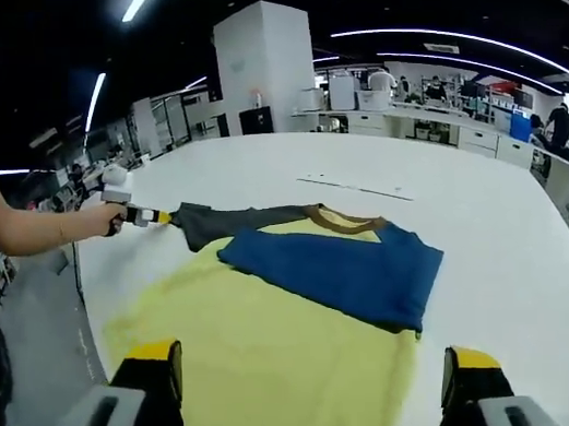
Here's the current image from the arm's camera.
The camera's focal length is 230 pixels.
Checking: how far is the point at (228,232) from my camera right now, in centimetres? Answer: 40.6 cm
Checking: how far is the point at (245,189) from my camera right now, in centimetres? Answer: 59.7 cm
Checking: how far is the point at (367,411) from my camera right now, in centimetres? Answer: 12.7 cm
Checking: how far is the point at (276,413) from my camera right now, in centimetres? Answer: 14.0 cm
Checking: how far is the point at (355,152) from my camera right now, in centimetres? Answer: 77.0 cm
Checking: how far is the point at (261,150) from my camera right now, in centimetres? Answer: 98.9 cm
